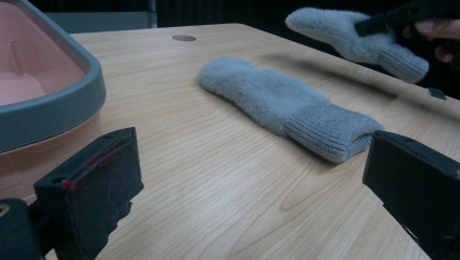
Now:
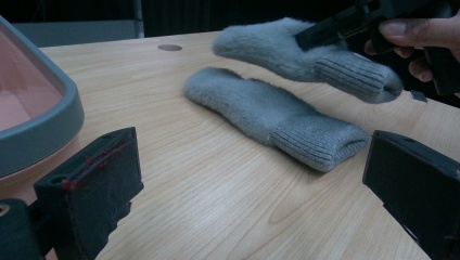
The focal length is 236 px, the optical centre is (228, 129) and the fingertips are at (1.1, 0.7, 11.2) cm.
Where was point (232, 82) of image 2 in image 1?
[247, 72]
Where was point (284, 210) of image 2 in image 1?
[296, 198]
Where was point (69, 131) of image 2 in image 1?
[90, 108]
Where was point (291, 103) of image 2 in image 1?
[305, 94]
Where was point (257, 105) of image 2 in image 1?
[270, 95]
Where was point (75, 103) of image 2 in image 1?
[98, 80]
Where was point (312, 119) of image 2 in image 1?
[327, 110]
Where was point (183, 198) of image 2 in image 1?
[196, 182]
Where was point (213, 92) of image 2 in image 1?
[227, 81]
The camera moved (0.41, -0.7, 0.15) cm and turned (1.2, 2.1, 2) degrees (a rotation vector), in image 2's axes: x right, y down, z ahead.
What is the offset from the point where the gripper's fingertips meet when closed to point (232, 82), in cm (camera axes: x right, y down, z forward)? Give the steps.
Same point in image 1: (247, 72)
Lens distortion: small
Corrected for the turn = (247, 72) rotated by (-1.2, -2.1, -2) degrees = (236, 77)
Parallax in y = 77 - 82 = -5 px, too small to triangulate
Depth ≈ 27.5 cm
Right of the camera = (x - centre x) × depth / focal length = (232 - 228) × 27.5 / 236 = 0.5 cm
Down from the camera = (y - centre y) × depth / focal length = (82 - 129) × 27.5 / 236 = -5.5 cm
Offset = (right, down, depth) - fingertips = (0.5, -5.5, 27.5) - (1.1, 0.7, 11.2) = (-0.6, -6.2, 16.3) cm
Between the fingers? no
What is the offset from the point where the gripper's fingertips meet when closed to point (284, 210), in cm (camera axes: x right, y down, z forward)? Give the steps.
Same point in image 1: (296, 198)
Lens distortion: small
Corrected for the turn = (296, 198) rotated by (-1.2, -2.1, -2) degrees = (290, 200)
Parallax in y = 200 - 210 = -10 px
Pixels from centre = 200 - 129 = 71 px
Depth = (focal length × move down - pixels from centre × move ahead) / parallax = (236 × (-0.7) - 71 × 0.15) / (-10) = (-165.2 - 10.65) / (-10) = -175.85 / (-10) = 17.6 cm
Right of the camera = (x - centre x) × depth / focal length = (284 - 228) × 17.6 / 236 = 4.2 cm
Down from the camera = (y - centre y) × depth / focal length = (210 - 129) × 17.6 / 236 = 6.0 cm
Offset = (right, down, depth) - fingertips = (4.2, 6.0, 17.6) - (1.1, 0.7, 11.2) = (3.1, 5.3, 6.4) cm
Between the fingers? no
